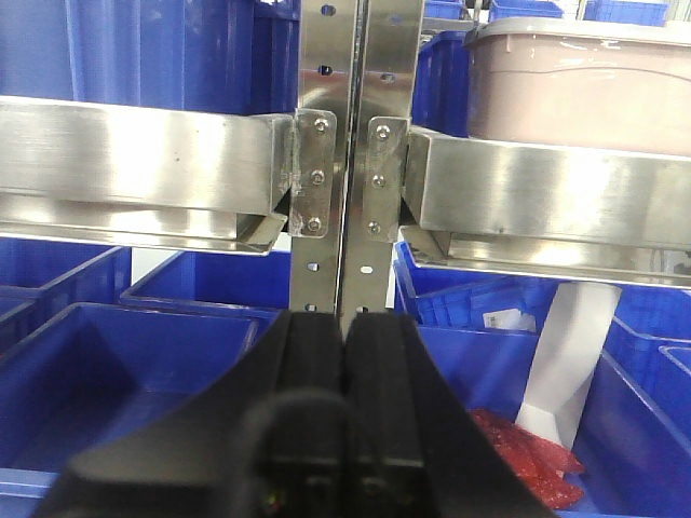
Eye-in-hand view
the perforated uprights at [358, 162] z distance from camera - 47.2 cm.
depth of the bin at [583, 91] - 62.3 cm.
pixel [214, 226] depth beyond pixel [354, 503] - 34.1 cm.
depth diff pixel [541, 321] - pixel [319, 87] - 48.7 cm.
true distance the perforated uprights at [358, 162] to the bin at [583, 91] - 32.2 cm.
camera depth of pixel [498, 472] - 6.9 cm.
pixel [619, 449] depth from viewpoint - 85.2 cm.
